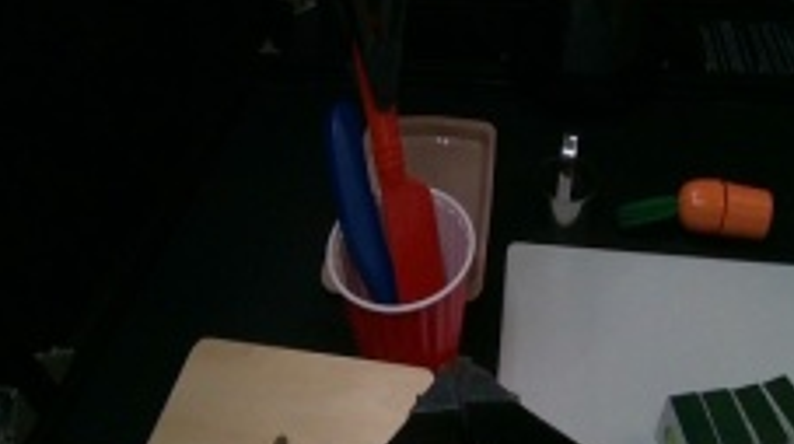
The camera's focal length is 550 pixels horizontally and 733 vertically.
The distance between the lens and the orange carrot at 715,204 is 47.7 centimetres.
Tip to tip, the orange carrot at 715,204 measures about 7.5 centimetres.
